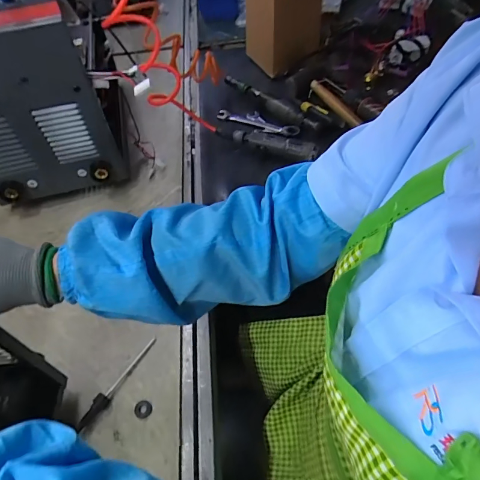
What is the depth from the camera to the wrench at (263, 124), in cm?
82.7
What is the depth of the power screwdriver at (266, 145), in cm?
75.1
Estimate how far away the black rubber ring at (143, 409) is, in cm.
49.3
